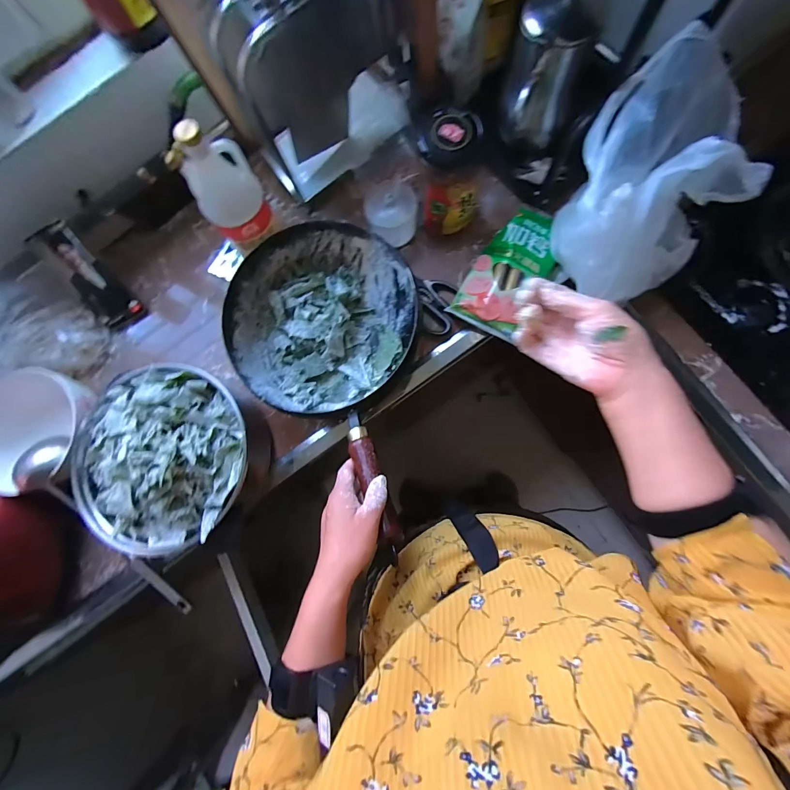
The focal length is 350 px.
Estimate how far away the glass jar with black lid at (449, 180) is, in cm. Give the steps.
Edges: (452, 107), (442, 236)
Actual size ≈ 18.5 cm
Apparent size = √((452 - 442)² + (236 - 107)²) = 129 px
Distance = focal length × actual size / apparent size = 350 × 18.5 / 129 = 50.2 cm
